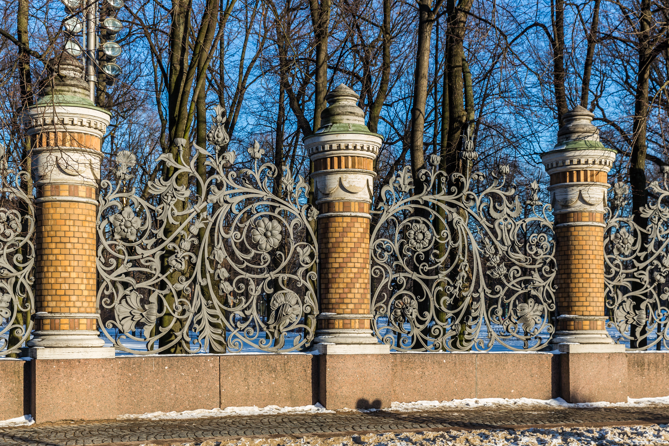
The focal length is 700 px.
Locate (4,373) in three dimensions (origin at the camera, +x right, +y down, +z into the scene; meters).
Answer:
(-3.34, 1.52, 7.00)

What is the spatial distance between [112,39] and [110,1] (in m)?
4.38

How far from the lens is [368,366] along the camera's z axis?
810 centimetres

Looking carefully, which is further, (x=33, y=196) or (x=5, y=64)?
(x=5, y=64)

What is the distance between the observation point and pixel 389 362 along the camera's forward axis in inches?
323

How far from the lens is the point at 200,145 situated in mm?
12524

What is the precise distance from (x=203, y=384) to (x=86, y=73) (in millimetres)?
5135

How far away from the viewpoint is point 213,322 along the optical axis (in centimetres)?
791

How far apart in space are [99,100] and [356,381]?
394 inches

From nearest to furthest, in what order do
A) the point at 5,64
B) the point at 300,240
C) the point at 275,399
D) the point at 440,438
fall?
the point at 440,438 → the point at 275,399 → the point at 5,64 → the point at 300,240

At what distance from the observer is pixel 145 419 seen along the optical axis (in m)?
7.30

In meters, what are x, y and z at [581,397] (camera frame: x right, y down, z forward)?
(3.17, 2.24, 8.90)

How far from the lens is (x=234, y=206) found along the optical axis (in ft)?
26.6

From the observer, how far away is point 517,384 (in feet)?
28.9

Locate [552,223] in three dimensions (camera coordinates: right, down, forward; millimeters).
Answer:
(2912, 13, 9321)

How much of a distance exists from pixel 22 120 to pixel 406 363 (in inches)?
202

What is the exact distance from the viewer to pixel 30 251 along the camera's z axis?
746 cm

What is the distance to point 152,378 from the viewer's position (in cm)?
748

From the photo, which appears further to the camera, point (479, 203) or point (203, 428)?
point (479, 203)

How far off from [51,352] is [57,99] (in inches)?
103

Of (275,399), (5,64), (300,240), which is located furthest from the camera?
(300,240)

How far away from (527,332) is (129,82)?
13008mm

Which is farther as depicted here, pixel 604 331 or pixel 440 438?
pixel 604 331
